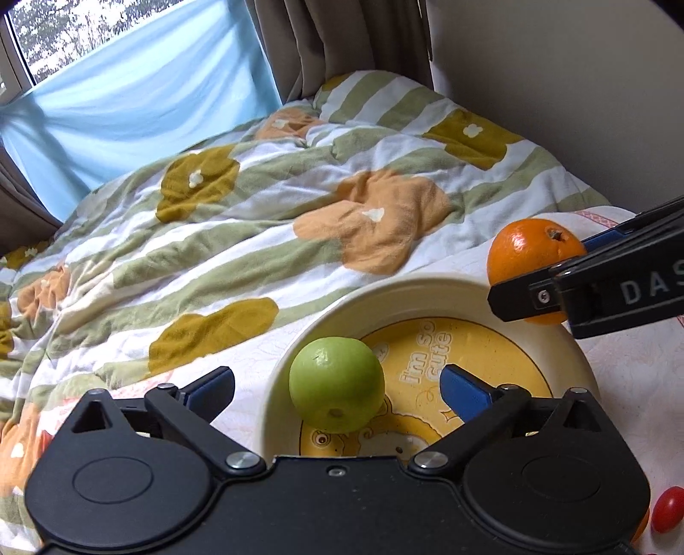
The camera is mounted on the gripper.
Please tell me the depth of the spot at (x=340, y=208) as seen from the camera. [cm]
58.0 cm
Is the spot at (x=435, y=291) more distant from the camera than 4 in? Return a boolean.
True
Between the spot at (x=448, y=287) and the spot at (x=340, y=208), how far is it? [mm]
417 mm
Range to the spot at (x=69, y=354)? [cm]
54.2 cm
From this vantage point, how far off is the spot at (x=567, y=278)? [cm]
6.9 cm
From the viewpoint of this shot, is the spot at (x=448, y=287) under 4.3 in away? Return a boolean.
False
